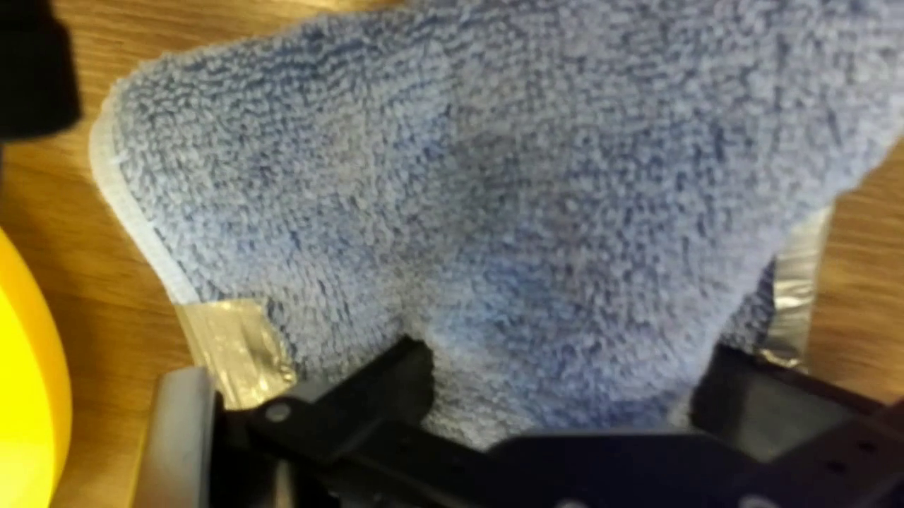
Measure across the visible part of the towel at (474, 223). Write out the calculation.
True size ~ 16.0 cm
Opposite edges: (123, 223), (796, 223)
Size in pixels = 796 - 123 = 673 px
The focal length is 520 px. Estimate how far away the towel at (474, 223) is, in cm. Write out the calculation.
Distance from the camera = focal length * true size / size in pixels = 520 * 16.0 / 673 = 12.4 cm
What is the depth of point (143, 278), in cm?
15.6
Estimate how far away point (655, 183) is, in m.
0.108
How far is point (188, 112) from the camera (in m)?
0.124
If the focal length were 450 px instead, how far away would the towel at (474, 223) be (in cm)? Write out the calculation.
Distance from the camera = focal length * true size / size in pixels = 450 * 16.0 / 673 = 10.7 cm
